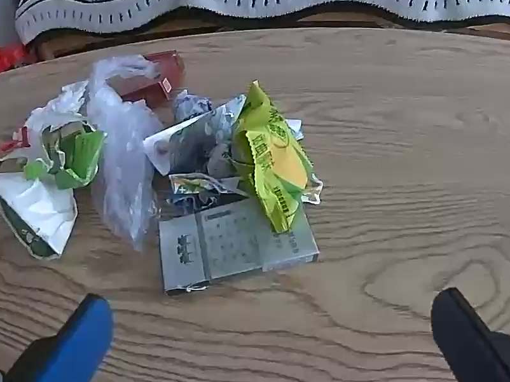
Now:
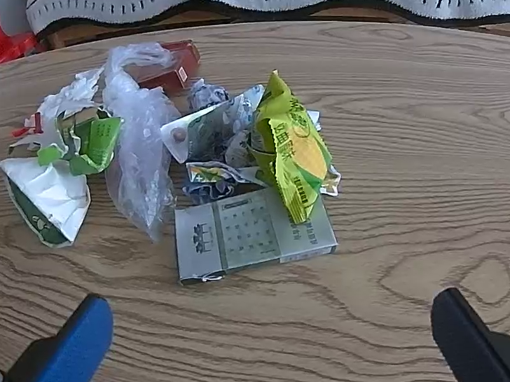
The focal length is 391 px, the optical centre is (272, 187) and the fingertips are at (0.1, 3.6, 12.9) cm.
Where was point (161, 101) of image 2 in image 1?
[144, 114]
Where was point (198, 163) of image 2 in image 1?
[181, 174]
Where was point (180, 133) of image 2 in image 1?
[163, 145]
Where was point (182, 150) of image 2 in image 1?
[165, 162]
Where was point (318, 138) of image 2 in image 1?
[298, 148]
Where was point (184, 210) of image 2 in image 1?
[169, 221]
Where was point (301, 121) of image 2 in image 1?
[280, 131]
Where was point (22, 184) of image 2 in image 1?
[10, 199]
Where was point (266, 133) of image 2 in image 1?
[244, 145]
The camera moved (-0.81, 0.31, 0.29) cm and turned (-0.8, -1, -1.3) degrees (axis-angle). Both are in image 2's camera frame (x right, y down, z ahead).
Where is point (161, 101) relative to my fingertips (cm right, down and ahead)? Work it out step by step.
Same point in image 1: (144, 114)
Lens distortion: small
Corrected for the turn = (144, 114) rotated by (0.8, 1, 1.3) degrees = (153, 106)
Parallax in x = 153 - 161 = -8 px, too small to triangulate
Depth by eye ≈ 27.6 cm
Right of the camera ≈ -8.2 cm
Down from the camera ≈ -6.4 cm
From the fingertips = (right, down, depth) - fingertips = (-8.2, -6.4, 27.6) - (0.1, 3.6, 12.9) = (-8.3, -10.0, 14.7) cm
Would the fingertips close on that exact spot? no
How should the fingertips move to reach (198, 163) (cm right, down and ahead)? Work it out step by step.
Same point in image 1: (181, 174)
Lens distortion: too large to triangulate
Depth by eye ≈ 27.0 cm
Right of the camera = (x - centre x) · depth / focal length = (198 - 272) · 27.0 / 391 = -5.1 cm
Down from the camera = (y - centre y) · depth / focal length = (163 - 187) · 27.0 / 391 = -1.7 cm
From the fingertips = (right, down, depth) - fingertips = (-5.1, -1.7, 27.0) - (0.1, 3.6, 12.9) = (-5.2, -5.3, 14.1) cm
Would the fingertips close on that exact spot? no
